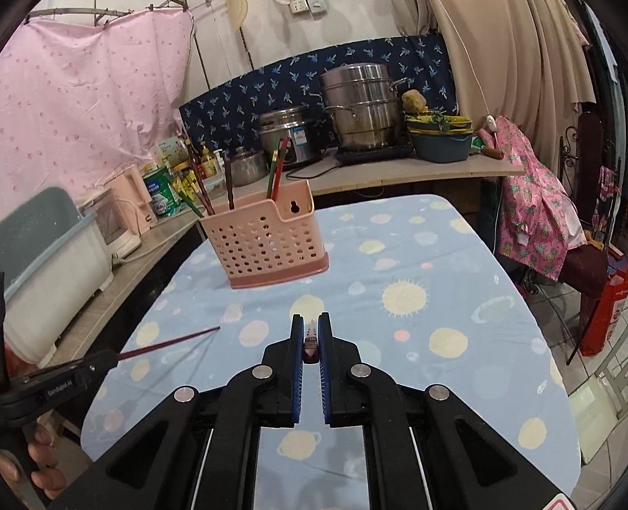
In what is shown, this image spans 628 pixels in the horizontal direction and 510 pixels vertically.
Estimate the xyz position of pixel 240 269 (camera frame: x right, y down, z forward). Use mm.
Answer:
(-129, 25, 428)

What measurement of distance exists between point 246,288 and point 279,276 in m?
0.069

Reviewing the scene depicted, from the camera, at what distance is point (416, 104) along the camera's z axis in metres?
0.800

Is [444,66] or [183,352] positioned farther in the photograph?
[444,66]

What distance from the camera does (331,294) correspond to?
0.372 m

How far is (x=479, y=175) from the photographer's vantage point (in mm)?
606

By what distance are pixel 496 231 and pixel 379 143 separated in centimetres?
55.4

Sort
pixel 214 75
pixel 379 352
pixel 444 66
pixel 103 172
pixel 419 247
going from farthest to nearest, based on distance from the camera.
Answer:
1. pixel 214 75
2. pixel 444 66
3. pixel 103 172
4. pixel 419 247
5. pixel 379 352

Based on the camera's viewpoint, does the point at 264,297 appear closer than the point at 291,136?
Yes

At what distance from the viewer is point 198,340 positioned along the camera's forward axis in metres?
0.352

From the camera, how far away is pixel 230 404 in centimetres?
5.7

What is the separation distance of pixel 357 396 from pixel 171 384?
13.37 inches

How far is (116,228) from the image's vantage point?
0.714 meters

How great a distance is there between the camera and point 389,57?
0.880 metres

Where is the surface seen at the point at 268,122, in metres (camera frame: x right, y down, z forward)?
(-0.180, -0.536, 0.904)

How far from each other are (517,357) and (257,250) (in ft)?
1.309

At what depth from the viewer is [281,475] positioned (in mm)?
168

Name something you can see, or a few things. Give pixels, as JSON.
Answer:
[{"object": "chair", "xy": [586, 269]}]
